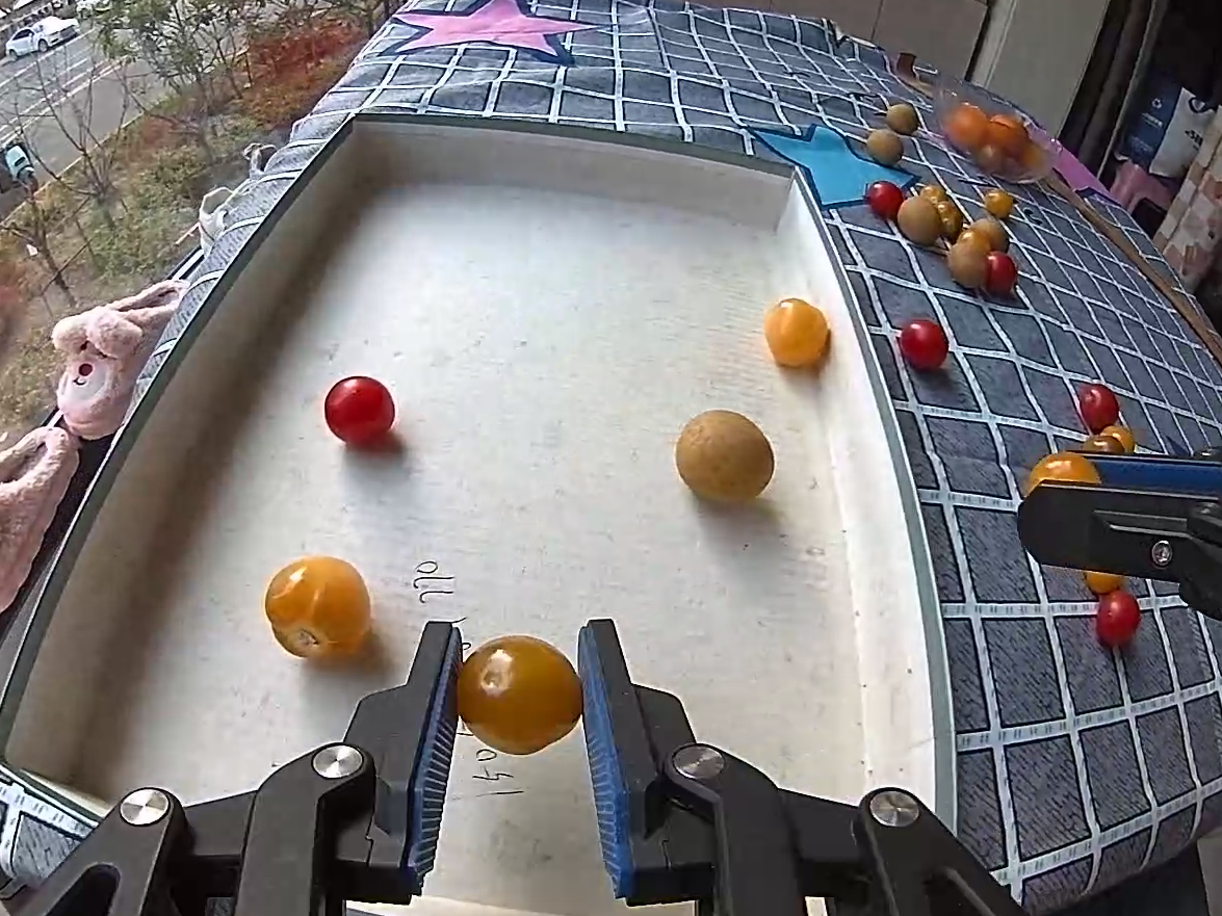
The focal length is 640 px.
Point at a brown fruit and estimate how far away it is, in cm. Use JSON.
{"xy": [725, 454], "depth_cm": 16.5}
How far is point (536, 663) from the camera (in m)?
0.112
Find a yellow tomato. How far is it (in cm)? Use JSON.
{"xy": [520, 694], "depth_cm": 10.9}
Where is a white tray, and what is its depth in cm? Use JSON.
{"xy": [858, 491], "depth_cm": 17.7}
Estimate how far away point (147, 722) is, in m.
0.136
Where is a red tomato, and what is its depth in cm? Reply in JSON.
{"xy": [359, 410], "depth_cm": 17.7}
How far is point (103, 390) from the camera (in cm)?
62.2
